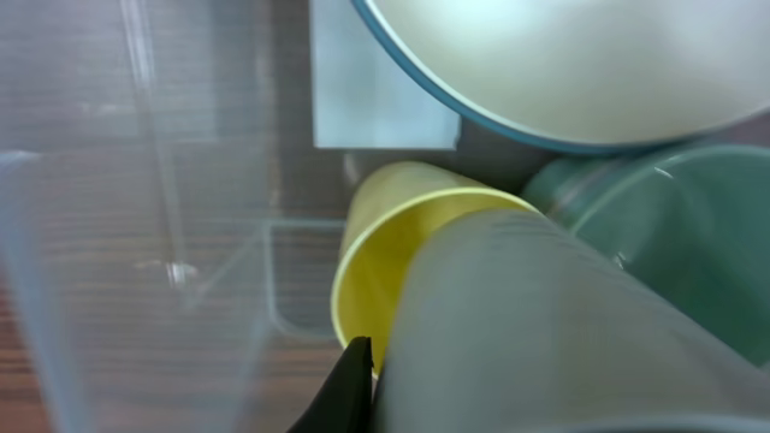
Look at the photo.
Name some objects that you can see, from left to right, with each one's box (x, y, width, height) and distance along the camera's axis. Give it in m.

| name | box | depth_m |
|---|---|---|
| clear plastic container | [0, 0, 346, 433] | 0.206 |
| white paper | [310, 0, 150, 149] | 0.189 |
| white bowl | [353, 0, 417, 152] | 0.154 |

